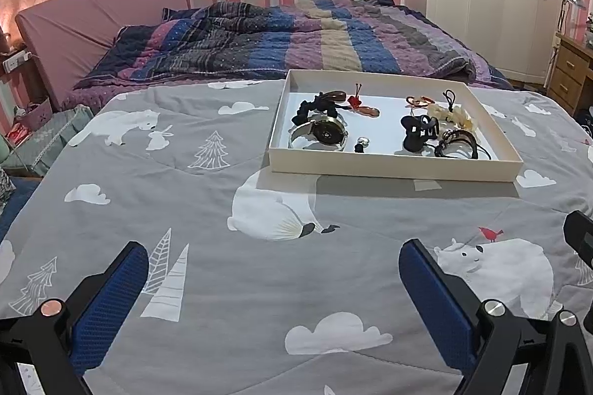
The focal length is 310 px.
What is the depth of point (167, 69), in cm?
133.3
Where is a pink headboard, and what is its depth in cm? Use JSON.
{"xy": [68, 31], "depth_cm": 131.3}
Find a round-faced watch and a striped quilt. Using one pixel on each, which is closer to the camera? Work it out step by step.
Round-faced watch: at (328, 130), depth ≈ 37.6 cm
Striped quilt: at (228, 40), depth ≈ 157.9 cm
Comparison: 37.6 < 157.9
Answer: round-faced watch
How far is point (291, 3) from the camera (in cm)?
271.9
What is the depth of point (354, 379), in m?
0.17
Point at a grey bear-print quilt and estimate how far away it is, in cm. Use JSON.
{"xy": [272, 354], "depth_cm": 19.4}
